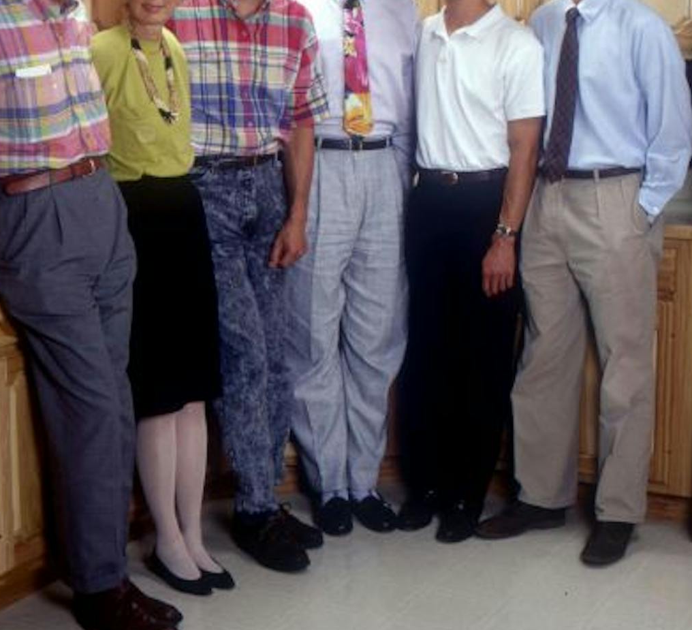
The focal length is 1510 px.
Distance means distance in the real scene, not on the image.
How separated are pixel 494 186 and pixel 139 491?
1148 mm

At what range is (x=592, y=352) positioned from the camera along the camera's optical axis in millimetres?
3854

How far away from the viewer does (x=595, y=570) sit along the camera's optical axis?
360cm

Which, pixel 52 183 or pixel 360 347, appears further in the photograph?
pixel 360 347

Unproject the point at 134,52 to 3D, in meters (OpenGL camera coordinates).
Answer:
(-0.45, 0.56, -3.19)

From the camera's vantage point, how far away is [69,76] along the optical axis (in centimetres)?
303

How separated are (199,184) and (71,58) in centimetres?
49

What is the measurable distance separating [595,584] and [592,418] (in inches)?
21.3

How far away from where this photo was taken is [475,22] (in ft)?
11.9

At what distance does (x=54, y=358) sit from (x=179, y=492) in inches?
20.1

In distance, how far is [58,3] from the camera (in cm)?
305

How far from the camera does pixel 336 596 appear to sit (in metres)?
3.42

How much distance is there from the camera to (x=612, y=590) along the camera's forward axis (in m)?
3.47

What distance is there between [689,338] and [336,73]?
1094 millimetres

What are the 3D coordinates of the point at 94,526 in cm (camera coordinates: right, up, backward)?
(-53, -45, -318)

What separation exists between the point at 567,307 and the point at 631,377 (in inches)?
8.9

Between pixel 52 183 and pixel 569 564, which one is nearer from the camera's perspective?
pixel 52 183

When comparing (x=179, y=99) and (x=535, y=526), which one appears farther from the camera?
(x=535, y=526)

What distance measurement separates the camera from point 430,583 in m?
3.50

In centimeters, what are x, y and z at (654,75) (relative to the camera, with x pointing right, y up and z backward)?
(71, 55, -349)

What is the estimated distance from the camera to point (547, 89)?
11.9 ft
